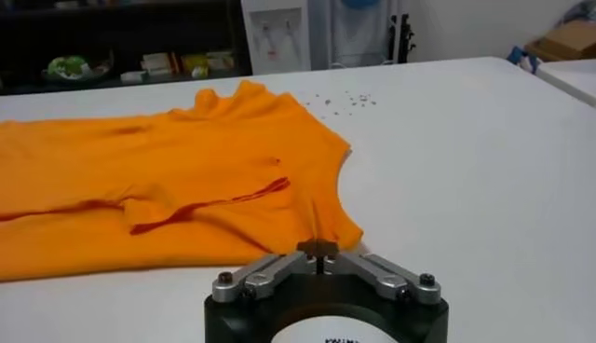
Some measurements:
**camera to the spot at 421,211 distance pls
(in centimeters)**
Roughly 26.9 cm from the viewpoint.

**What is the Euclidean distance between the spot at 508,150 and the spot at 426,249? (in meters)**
0.181 m

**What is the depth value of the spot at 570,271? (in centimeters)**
Roughly 21.0 cm.

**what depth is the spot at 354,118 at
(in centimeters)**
It's roughly 41.8 cm from the lens.

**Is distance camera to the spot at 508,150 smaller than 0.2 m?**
No.

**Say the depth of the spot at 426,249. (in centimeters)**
Around 23.6 cm.

